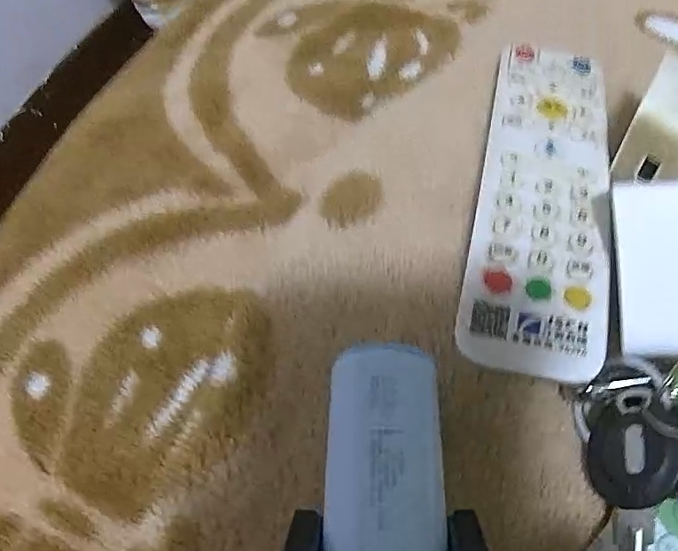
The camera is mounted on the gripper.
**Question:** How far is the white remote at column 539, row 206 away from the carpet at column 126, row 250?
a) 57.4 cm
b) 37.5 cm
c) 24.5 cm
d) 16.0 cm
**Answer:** d

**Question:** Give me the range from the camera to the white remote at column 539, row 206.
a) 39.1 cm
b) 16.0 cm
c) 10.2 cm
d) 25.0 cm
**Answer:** b

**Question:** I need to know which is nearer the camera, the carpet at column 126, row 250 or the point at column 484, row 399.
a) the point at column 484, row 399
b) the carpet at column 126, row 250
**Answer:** a

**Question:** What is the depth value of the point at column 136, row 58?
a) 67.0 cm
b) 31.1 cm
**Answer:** b

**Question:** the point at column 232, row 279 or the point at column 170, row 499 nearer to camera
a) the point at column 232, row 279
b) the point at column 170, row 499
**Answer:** b

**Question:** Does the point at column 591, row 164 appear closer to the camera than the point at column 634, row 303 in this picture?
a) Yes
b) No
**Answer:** b

